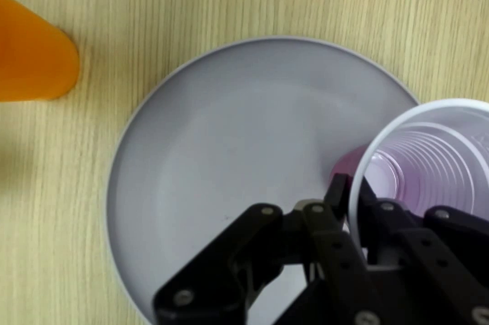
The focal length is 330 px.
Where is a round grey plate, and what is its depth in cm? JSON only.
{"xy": [240, 134], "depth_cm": 25.8}
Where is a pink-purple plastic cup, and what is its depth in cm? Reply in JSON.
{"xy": [445, 174], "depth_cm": 19.2}
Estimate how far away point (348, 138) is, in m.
0.261
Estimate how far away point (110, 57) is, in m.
0.253
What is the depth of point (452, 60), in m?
0.258
